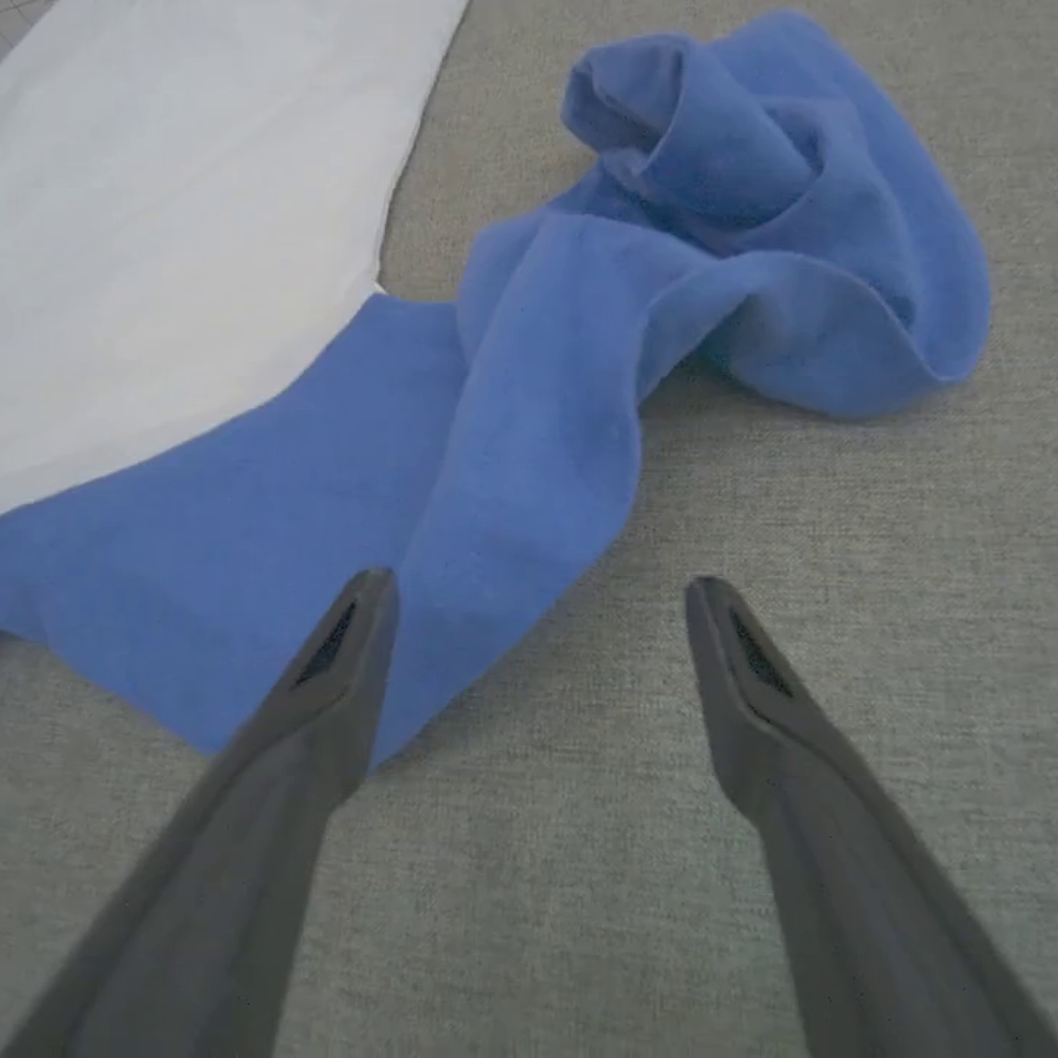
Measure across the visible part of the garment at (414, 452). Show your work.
Physical size ≈ 24.7 cm
Edges: (81, 672), (909, 128)
Size in pixels = √((909 − 81)² + (672 − 128)²) = 991 px
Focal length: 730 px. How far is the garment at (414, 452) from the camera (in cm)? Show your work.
Distance from the camera = focal length × physical size / size in pixels = 730 × 24.7 / 991 = 18.2 cm
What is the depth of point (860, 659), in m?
0.146
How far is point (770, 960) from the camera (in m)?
0.124
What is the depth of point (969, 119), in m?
0.197
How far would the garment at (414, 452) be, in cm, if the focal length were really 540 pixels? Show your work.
Distance from the camera = focal length × physical size / size in pixels = 540 × 24.7 / 991 = 13.5 cm
